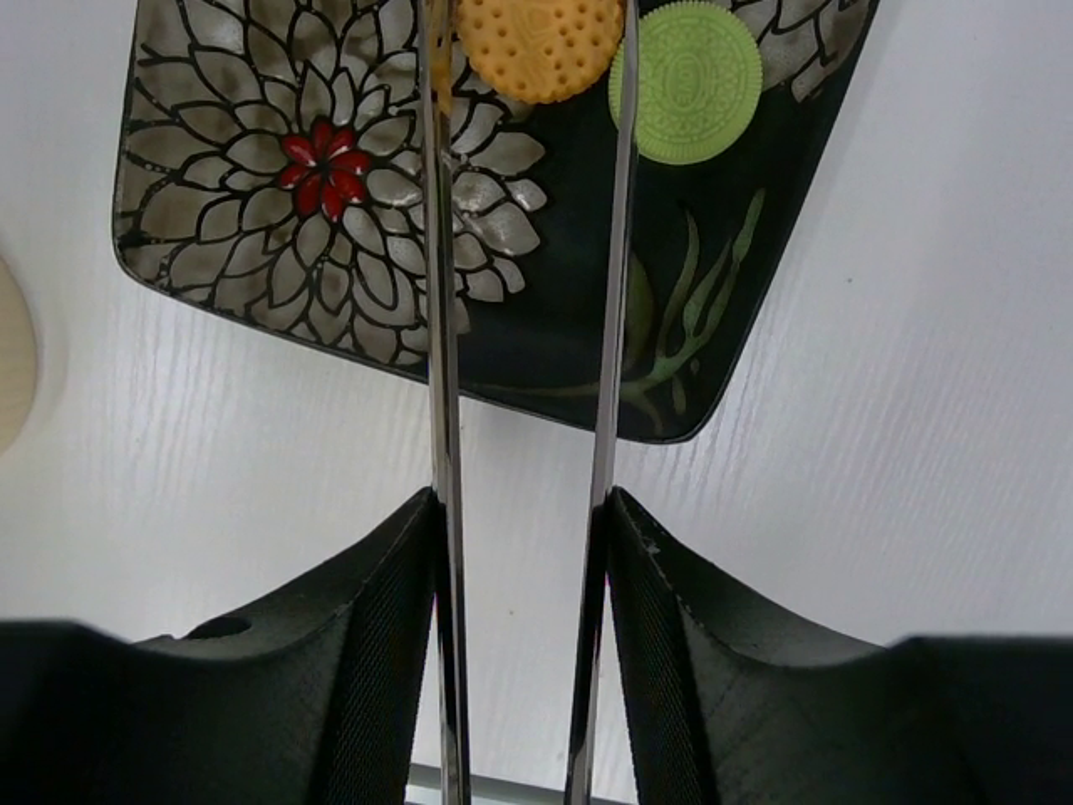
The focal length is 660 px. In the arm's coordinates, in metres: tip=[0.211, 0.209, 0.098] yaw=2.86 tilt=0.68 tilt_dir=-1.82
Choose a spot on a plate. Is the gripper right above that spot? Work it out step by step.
Plate: at (235, 218)
Going straight down, the gripper lands at: (528, 418)
Gap right in the picture ≈ -0.092 m
Gap up in the picture ≈ 0.066 m
Picture right, in the arm's axes = (cos(yaw), sin(yaw)) = (cos(2.86), sin(2.86)) = (-0.961, 0.278)
Picture up, in the arm's axes = (-sin(yaw), cos(yaw)) = (-0.278, -0.961)
Move = gap right × picture right + gap up × picture up = -0.092 × (-0.961, 0.278) + 0.066 × (-0.278, -0.961) = (0.070, -0.089) m
New position = tip + move = (0.211, 0.209) + (0.070, -0.089) = (0.281, 0.120) m
Distance to move = √(0.070² + (-0.089)²) = 0.113 m
Lined up (within 0.02 m)? 0.113 ≥ 0.02, so no
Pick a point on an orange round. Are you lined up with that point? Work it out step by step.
Orange round: at (540, 42)
Going straight down, the gripper lands at: (528, 418)
Gap right in the picture ≈ 0.002 m
Gap up in the picture ≈ 0.116 m
Picture right, in the arm's axes = (cos(yaw), sin(yaw)) = (cos(2.86), sin(2.86)) = (-0.961, 0.278)
Picture up, in the arm's axes = (-sin(yaw), cos(yaw)) = (-0.278, -0.961)
Move = gap right × picture right + gap up × picture up = 0.002 × (-0.961, 0.278) + 0.116 × (-0.278, -0.961) = (-0.034, -0.111) m
New position = tip + move = (0.211, 0.209) + (-0.034, -0.111) = (0.177, 0.098) m
Distance to move = √((-0.034)² + (-0.111)²) = 0.116 m
Lined up (within 0.02 m)? 0.116 ≥ 0.02, so no
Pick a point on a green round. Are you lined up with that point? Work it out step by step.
Green round: at (691, 59)
Going straight down, the gripper lands at: (528, 418)
Gap right in the picture ≈ 0.046 m
Gap up in the picture ≈ 0.112 m
Picture right, in the arm's axes = (cos(yaw), sin(yaw)) = (cos(2.86), sin(2.86)) = (-0.961, 0.278)
Picture up, in the arm's axes = (-sin(yaw), cos(yaw)) = (-0.278, -0.961)
Move = gap right × picture right + gap up × picture up = 0.046 × (-0.961, 0.278) + 0.112 × (-0.278, -0.961) = (-0.075, -0.095) m
New position = tip + move = (0.211, 0.209) + (-0.075, -0.095) = (0.136, 0.114) m
Distance to move = √((-0.075)² + (-0.095)²) = 0.121 m
Lined up (within 0.02 m)? 0.121 ≥ 0.02, so no
